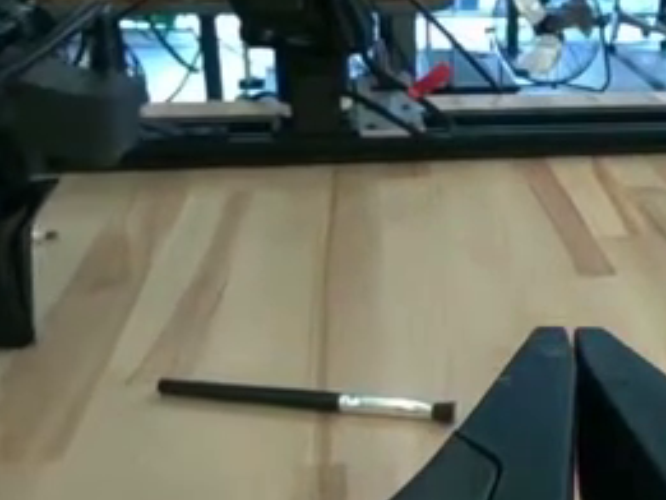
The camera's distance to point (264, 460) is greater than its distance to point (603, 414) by 26.1 centimetres.
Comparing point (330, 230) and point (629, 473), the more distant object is point (330, 230).
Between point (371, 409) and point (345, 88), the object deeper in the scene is point (345, 88).
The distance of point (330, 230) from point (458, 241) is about 8.3 centimetres.
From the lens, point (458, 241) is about 51.1 centimetres away.
